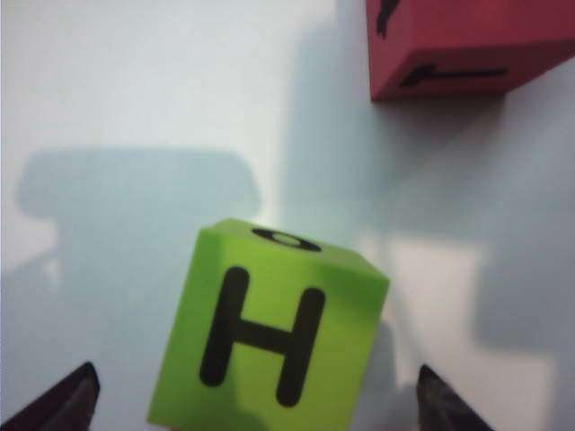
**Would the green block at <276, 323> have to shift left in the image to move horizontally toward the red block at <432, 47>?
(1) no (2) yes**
(1)

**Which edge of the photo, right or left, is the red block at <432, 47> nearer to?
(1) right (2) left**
(1)

